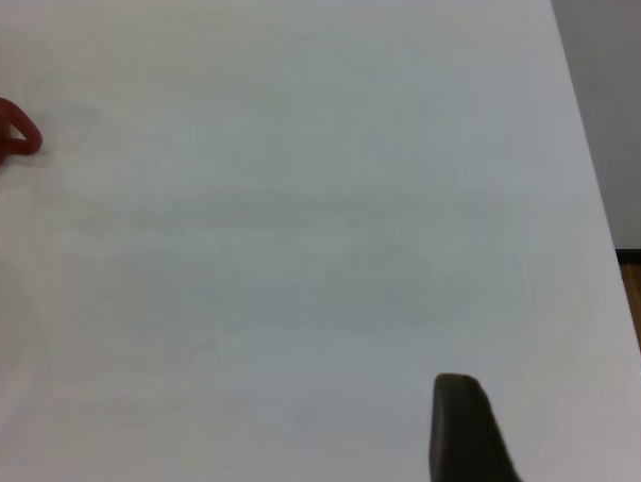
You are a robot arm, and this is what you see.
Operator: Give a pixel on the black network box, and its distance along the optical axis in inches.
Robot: black network box not visible
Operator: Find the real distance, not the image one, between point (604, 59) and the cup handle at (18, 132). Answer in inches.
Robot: 34.1 inches
